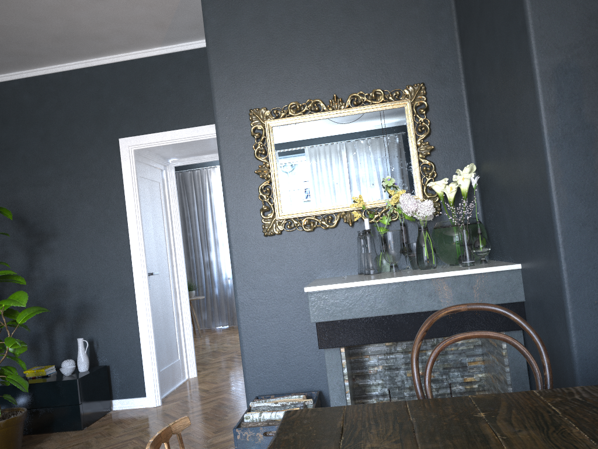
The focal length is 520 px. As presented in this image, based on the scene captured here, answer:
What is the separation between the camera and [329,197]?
3.05m

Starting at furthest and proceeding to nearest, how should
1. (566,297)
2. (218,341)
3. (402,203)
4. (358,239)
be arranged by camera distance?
(218,341), (358,239), (402,203), (566,297)

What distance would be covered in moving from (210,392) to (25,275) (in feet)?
6.28

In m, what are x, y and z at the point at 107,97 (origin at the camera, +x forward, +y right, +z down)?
(4.47, -1.65, -1.17)

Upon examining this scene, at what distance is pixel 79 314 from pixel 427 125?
330 cm

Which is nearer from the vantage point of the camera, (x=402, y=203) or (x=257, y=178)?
(x=402, y=203)

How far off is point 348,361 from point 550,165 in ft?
4.59

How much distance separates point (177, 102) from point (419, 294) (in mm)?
2895

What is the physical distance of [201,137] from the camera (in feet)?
14.2

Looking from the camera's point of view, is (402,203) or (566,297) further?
(402,203)

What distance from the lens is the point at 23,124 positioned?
4.56 m

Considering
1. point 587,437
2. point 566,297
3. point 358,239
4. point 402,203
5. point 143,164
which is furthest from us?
point 143,164

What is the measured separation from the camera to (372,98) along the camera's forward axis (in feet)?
9.90

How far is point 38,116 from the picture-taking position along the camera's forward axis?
14.9ft

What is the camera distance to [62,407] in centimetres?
390

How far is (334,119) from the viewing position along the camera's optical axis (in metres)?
3.06

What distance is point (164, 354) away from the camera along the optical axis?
15.7 feet

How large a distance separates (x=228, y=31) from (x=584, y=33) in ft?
6.65

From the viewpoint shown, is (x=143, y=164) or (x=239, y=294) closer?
(x=239, y=294)

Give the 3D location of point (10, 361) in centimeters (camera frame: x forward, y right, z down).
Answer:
(453, -253, 112)

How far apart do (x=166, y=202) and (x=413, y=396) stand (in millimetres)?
3282

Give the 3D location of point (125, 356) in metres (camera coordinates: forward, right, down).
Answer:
(4.40, -1.48, 1.05)

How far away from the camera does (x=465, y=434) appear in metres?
1.08
